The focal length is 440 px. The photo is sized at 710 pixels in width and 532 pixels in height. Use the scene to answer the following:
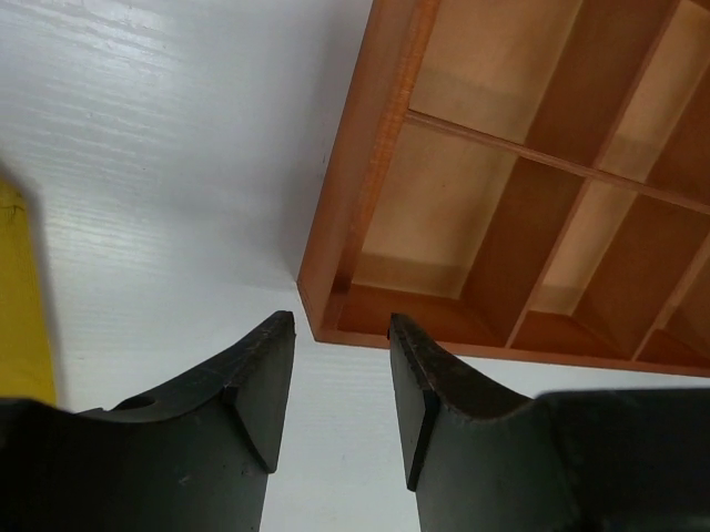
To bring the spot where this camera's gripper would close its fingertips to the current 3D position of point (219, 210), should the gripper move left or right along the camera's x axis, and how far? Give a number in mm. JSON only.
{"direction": "left", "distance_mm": 53}

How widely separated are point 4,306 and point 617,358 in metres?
0.28

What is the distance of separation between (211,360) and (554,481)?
0.269 feet

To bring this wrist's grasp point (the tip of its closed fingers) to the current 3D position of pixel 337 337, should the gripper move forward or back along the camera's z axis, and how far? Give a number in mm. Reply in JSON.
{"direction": "forward", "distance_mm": 24}

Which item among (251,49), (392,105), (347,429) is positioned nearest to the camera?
(392,105)

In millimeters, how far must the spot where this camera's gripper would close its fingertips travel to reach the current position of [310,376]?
95

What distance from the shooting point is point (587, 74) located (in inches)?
7.00

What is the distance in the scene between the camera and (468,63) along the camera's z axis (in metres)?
0.18

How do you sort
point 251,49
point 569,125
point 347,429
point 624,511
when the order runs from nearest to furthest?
1. point 624,511
2. point 251,49
3. point 569,125
4. point 347,429

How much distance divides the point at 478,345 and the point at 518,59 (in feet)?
0.42

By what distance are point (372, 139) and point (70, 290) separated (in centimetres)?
14.2

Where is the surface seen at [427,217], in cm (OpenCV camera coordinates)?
(3.3, -2.6, 20.9)

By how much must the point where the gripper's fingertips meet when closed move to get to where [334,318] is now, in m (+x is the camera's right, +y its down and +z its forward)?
(-0.003, 0.002, 0.018)

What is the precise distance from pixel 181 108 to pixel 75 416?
150 millimetres

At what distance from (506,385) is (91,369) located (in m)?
0.23

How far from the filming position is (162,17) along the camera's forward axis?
5.91 inches

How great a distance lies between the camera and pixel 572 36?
0.616 feet

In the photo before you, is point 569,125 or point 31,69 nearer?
point 31,69

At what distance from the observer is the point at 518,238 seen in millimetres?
202

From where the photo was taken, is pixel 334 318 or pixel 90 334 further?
pixel 90 334

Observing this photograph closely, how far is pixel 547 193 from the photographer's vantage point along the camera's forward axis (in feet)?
0.62

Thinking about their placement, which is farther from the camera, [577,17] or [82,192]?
[577,17]

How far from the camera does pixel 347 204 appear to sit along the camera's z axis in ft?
0.52

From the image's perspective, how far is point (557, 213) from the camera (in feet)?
0.60

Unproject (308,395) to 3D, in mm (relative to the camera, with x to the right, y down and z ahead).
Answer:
(-27, 68, 239)

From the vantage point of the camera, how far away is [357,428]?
0.26 metres

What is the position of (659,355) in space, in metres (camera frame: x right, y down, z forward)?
(0.177, 0.049, 0.252)
